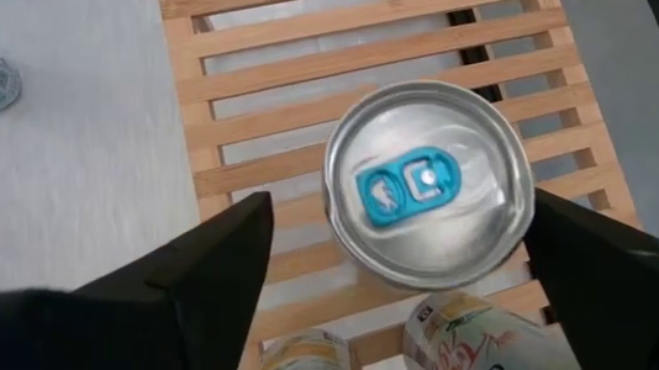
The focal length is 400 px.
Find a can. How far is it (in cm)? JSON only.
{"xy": [428, 185], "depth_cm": 9.3}
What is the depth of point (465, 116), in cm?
9.8
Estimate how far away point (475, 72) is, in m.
0.25
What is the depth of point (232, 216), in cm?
8.9
